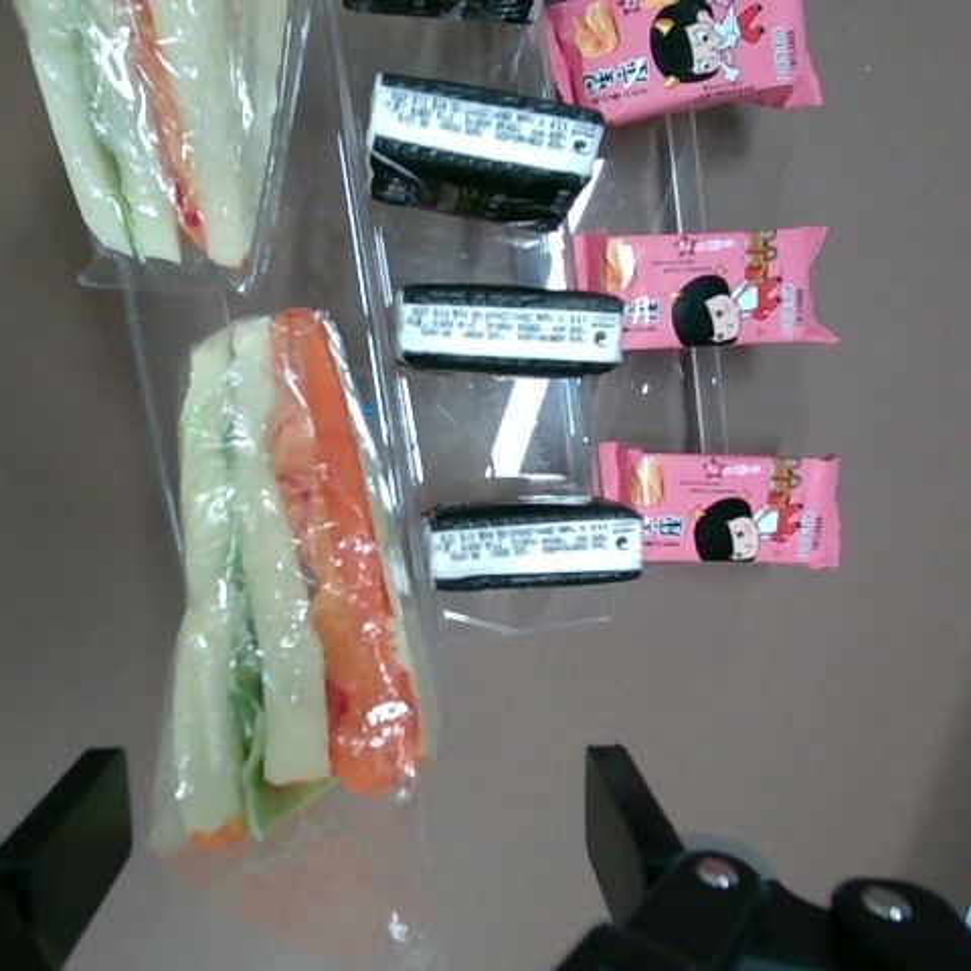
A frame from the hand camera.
<question>Relative to the hand, does the sandwich at (286, 587) fall on the left or right?</question>
<answer>Left</answer>
<question>What's the vertical misalignment between the gripper heading and the sandwich at (286, 587), seen in the wrist cam? No need to be exact. Say it as you would aloud.</question>
<answer>Up by three centimetres</answer>
